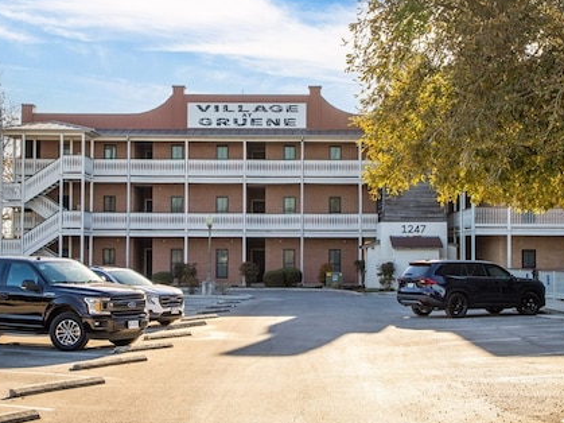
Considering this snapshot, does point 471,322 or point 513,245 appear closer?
point 471,322

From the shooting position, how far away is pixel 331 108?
51.8 meters

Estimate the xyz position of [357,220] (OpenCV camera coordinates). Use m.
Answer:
(4.41, 0.51, 49.35)

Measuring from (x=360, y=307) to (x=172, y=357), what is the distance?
1557 cm

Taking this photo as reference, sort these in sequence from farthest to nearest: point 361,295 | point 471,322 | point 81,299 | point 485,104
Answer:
1. point 361,295
2. point 471,322
3. point 81,299
4. point 485,104

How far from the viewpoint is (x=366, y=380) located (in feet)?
41.6

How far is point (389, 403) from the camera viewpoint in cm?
1066

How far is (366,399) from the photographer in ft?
36.0

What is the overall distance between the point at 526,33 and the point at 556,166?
1555 millimetres

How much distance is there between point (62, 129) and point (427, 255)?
2148 centimetres

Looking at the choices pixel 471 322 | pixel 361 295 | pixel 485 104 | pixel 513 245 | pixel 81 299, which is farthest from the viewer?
pixel 513 245

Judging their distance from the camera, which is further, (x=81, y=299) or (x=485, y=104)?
(x=81, y=299)

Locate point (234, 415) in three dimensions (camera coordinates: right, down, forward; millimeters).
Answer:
(-544, 2362, 9848)

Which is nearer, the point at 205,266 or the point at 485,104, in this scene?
the point at 485,104

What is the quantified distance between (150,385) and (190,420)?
9.18ft

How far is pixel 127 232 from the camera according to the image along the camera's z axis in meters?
49.1

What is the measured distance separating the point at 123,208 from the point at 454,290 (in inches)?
1190

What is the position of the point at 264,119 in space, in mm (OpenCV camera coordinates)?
(-1053, -5568, 51076)

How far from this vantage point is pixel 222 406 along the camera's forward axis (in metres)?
10.5

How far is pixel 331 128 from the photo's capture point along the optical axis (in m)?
51.2

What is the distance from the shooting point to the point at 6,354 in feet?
52.7

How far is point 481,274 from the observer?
84.5ft

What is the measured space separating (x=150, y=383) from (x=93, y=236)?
38.8 meters
